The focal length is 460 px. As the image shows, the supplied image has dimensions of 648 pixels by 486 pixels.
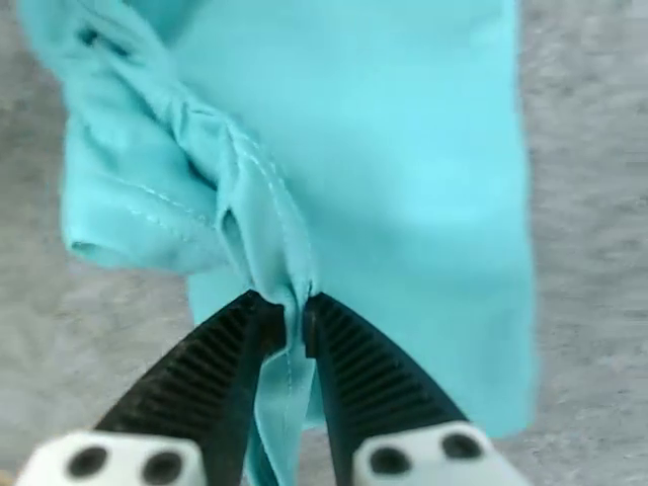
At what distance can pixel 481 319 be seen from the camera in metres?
0.172

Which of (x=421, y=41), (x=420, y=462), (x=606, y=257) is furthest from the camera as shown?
(x=606, y=257)

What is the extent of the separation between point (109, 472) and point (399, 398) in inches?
2.03

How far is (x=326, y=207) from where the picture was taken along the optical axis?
0.501 ft

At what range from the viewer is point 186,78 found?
0.138 m

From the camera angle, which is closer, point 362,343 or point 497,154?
point 362,343

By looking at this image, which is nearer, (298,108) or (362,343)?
(362,343)

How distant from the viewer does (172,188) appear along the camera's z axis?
140 millimetres

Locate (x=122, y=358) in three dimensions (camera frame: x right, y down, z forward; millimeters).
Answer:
(-84, 53, 197)

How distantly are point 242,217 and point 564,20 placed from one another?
11.4 centimetres

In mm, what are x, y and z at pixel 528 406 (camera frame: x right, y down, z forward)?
(92, 76, 204)

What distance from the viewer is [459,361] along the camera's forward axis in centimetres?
17.9

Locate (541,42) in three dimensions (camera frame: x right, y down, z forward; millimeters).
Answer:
(68, -60, 142)

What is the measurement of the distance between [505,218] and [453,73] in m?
0.052

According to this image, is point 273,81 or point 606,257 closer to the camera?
point 273,81

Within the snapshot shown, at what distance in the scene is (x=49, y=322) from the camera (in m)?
0.189

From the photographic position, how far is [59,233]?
17.2cm

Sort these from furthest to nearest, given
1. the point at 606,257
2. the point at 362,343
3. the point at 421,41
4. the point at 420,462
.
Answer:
the point at 606,257, the point at 421,41, the point at 362,343, the point at 420,462

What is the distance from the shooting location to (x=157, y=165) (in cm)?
13.9

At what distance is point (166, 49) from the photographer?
5.26 inches

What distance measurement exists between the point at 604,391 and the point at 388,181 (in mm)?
146

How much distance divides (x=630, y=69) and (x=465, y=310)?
9.5 centimetres
